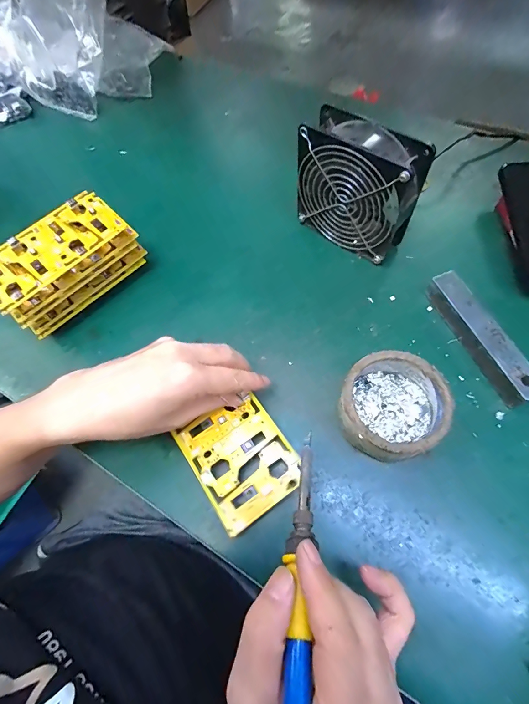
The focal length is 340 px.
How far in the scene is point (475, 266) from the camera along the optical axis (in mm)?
380

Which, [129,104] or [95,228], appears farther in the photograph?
[129,104]

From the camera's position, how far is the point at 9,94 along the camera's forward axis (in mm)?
554

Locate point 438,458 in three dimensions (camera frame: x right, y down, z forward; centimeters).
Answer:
(15.1, 9.3, 29.9)

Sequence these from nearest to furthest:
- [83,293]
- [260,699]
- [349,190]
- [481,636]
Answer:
1. [260,699]
2. [481,636]
3. [349,190]
4. [83,293]

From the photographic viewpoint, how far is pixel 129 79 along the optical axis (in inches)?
21.83

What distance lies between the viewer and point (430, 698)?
0.238 meters

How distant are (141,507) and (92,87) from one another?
640 millimetres

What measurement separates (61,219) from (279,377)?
280 millimetres

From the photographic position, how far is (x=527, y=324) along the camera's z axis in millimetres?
344

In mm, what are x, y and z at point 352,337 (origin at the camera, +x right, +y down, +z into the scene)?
(90, -15, 355)

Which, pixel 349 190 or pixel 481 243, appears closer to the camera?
pixel 349 190

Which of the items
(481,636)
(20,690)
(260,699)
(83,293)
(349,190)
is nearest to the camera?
(260,699)

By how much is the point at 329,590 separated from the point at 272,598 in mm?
31

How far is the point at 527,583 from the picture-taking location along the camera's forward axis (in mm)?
257

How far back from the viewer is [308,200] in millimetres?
381

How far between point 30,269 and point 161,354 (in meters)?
0.194

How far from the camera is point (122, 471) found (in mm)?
311

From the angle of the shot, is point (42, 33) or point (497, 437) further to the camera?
point (42, 33)

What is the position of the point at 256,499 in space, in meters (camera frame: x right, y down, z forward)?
(-0.006, 0.120, 0.279)

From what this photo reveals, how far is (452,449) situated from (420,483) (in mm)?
42

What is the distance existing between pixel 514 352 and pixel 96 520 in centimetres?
50.8

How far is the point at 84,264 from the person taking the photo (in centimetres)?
34.9
